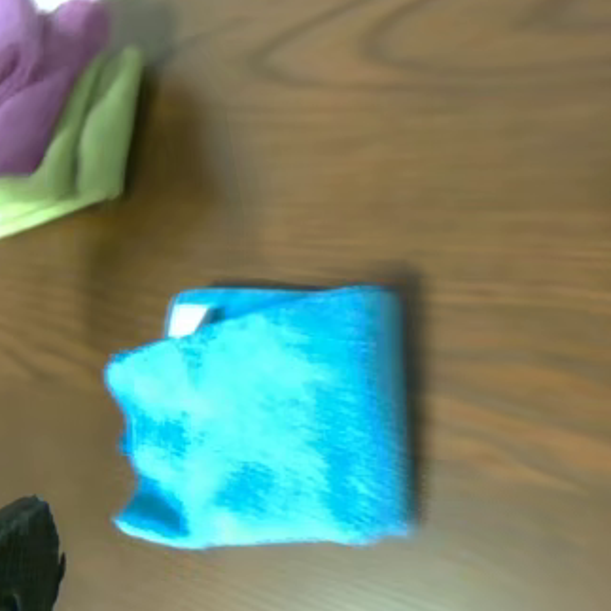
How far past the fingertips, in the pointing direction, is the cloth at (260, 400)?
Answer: 178 millimeters
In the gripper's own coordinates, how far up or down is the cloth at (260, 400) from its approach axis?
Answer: down by 89 millimeters
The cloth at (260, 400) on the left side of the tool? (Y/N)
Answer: Y
